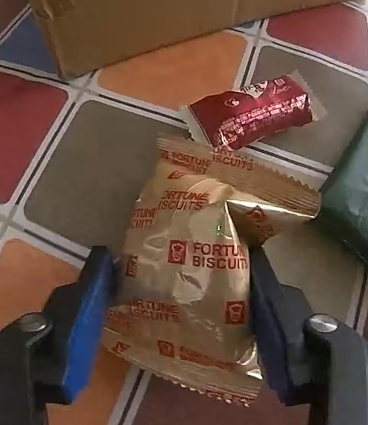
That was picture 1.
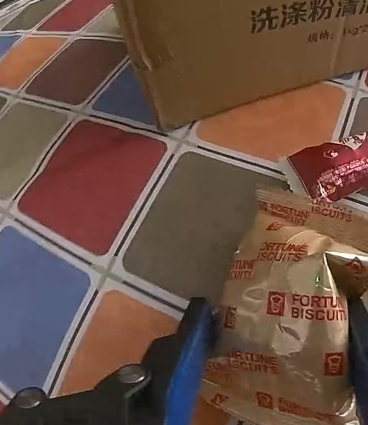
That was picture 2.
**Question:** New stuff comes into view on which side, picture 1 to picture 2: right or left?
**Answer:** Left.

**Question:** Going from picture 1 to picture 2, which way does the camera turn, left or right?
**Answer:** Left.

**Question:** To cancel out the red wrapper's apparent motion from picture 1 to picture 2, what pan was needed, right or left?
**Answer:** Right.

